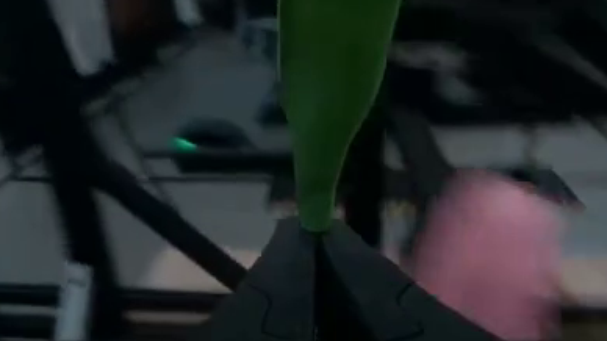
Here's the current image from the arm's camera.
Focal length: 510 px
What distance is the tulip stem @ 343,41 from the camera at? Answer: The tulip stem @ 343,41 sits about 8.8 cm away.
In this picture, how far from the camera is the point at 398,283? Answer: It's 7.5 cm away.
Out of the point at 291,3 and the point at 104,280, which one is the farther away? Answer: The point at 104,280, I'd say.
How far apart, point to point, are the tulip stem @ 343,41 and the point at 154,227? Answer: Approximately 43.4 cm.
I'm wondering how far the point at 365,297 is from the point at 398,283. Answer: Straight line: 0.7 cm.
